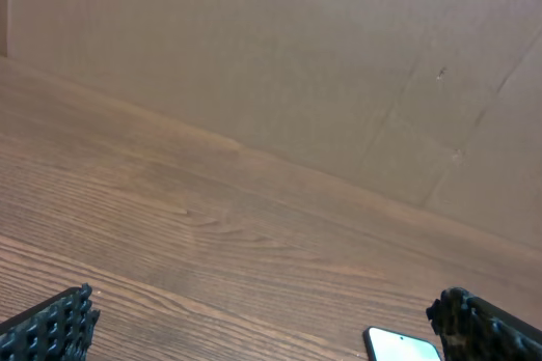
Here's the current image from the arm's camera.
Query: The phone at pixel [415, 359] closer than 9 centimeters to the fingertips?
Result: Yes
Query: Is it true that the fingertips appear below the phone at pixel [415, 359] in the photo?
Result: No
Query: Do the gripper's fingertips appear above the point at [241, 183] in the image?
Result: No
